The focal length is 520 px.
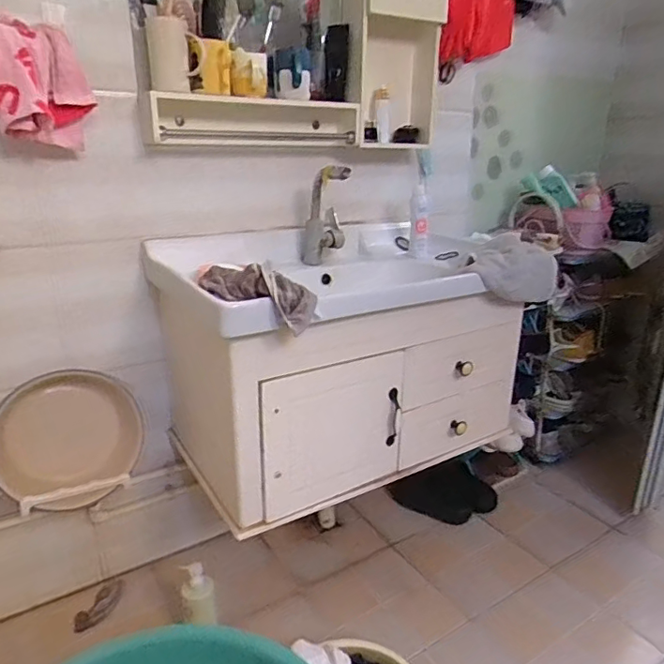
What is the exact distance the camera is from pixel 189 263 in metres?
1.26

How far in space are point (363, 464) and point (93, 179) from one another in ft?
2.73

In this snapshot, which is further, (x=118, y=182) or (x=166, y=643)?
(x=118, y=182)

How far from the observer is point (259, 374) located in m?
0.93

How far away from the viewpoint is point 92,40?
3.360 ft

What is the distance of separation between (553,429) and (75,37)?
1916 mm

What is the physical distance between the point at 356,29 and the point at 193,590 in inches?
52.09

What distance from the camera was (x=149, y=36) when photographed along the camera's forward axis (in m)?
1.03

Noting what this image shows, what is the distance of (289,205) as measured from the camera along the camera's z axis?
133.0cm

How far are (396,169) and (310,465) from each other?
0.94m

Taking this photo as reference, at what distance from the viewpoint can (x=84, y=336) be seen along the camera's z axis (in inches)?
45.32

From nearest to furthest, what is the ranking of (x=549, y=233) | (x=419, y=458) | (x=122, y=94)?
(x=122, y=94) < (x=419, y=458) < (x=549, y=233)

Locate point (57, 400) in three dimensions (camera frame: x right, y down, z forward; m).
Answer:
(-0.598, 0.150, 1.144)

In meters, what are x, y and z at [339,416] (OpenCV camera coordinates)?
(0.016, 0.172, 1.063)

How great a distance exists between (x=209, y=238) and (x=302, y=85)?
0.41m

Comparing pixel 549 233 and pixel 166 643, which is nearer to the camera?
pixel 166 643

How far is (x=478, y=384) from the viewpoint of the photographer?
1260mm

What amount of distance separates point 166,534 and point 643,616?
121.7 centimetres

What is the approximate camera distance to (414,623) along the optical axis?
51.55 inches

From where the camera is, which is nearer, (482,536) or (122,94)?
(122,94)

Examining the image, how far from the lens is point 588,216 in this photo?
1661 mm

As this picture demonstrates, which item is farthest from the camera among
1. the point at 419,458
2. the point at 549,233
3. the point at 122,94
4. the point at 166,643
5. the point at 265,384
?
the point at 549,233

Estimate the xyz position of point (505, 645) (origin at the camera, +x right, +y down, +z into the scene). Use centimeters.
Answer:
(40.2, 72.5, 121.2)
